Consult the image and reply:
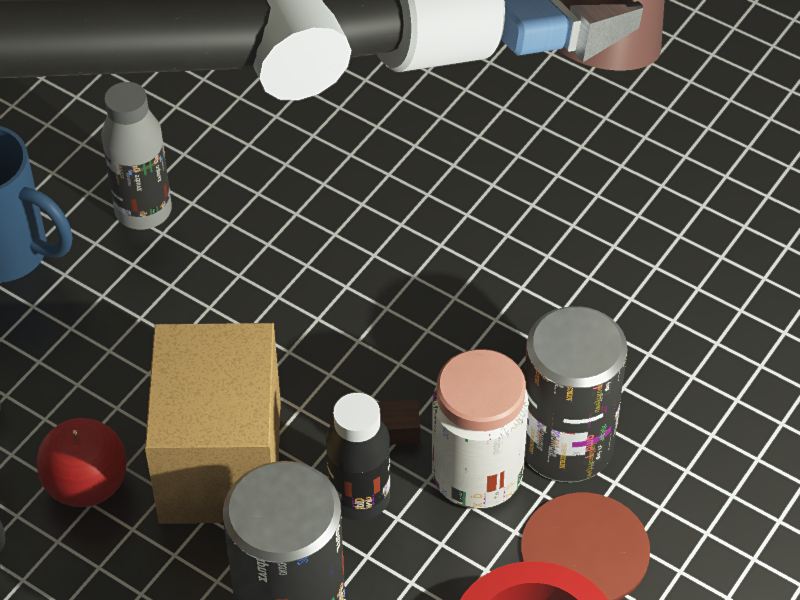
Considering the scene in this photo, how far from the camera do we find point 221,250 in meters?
1.577

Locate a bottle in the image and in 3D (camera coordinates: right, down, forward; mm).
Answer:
[135,158], at (-193, -103, 1526)

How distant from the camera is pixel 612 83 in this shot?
5.513ft

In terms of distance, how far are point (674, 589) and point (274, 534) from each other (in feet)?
0.931

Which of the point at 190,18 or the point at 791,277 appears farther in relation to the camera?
the point at 791,277

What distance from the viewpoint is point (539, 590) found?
1.355 metres

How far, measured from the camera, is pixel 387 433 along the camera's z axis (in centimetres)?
138.8

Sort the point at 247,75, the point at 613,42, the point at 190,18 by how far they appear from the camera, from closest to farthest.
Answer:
1. the point at 190,18
2. the point at 613,42
3. the point at 247,75

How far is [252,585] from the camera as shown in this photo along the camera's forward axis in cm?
132.5

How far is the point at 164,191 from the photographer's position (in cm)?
157.4

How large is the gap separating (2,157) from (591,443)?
0.486 meters

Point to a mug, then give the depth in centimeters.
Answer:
(24,214), 152.0 centimeters

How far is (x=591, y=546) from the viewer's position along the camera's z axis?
1.414 meters

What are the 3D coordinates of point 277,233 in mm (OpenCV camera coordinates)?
(-93, -50, 1587)

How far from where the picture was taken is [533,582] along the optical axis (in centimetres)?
134.7

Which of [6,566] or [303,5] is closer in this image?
[303,5]

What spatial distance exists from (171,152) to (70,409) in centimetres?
25.0

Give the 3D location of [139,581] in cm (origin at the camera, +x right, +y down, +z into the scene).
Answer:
(-17.5, 18.9, 140.4)

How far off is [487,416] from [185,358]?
0.208 m
